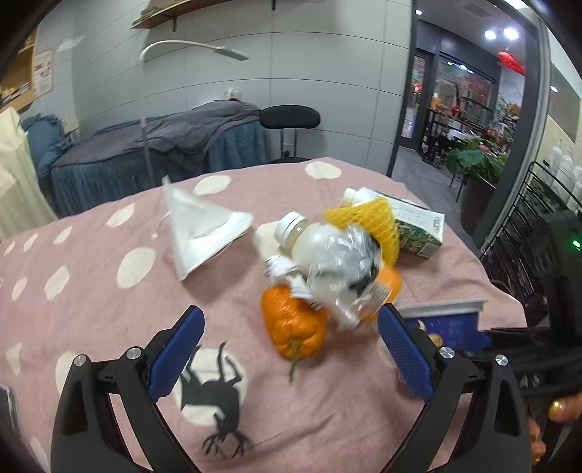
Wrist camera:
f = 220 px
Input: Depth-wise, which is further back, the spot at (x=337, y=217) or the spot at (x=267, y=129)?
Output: the spot at (x=267, y=129)
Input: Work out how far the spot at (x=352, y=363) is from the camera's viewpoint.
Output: 17.2 cm
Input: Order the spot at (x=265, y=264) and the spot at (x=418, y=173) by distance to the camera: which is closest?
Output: the spot at (x=265, y=264)
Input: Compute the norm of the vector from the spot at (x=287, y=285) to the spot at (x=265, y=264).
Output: 6.5 cm
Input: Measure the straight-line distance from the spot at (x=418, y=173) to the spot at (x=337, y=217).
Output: 322.6 cm
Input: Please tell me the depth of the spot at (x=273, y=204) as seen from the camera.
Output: 31.7 cm
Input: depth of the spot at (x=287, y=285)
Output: 18.6 cm
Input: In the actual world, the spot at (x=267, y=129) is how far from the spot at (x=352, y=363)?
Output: 118.4 cm
